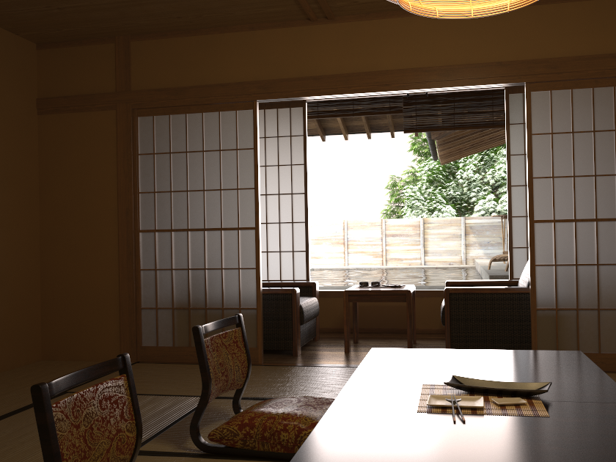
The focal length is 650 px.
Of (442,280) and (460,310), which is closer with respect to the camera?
(460,310)

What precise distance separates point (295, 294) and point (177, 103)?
1712 millimetres

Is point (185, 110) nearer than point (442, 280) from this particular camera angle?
Yes

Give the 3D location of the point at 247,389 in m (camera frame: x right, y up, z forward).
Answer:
(-0.37, -0.97, 4.00)

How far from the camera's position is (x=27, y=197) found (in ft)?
16.5

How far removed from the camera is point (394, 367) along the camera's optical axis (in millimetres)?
2766

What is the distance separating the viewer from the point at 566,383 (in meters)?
2.40

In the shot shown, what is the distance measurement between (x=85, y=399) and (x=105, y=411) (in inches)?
4.1

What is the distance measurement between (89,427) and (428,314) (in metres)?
4.58

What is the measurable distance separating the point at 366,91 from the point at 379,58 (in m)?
0.25

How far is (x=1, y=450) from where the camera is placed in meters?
2.91

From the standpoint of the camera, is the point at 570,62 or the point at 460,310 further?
the point at 460,310

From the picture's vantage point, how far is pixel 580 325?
738cm

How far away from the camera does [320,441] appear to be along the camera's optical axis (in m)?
1.78

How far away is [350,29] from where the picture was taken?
4.63 m

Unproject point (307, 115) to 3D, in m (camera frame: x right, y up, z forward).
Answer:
(0.00, 1.16, 6.51)

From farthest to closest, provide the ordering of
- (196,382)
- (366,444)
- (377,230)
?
(377,230), (196,382), (366,444)

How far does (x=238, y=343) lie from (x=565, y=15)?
3.07 metres

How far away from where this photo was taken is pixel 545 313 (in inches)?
273

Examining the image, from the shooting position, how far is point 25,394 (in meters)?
3.98

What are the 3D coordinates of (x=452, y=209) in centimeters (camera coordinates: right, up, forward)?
(353, 53, 1580)

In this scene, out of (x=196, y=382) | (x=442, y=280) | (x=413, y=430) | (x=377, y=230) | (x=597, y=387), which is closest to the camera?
(x=413, y=430)

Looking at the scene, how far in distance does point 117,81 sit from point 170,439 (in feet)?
9.94
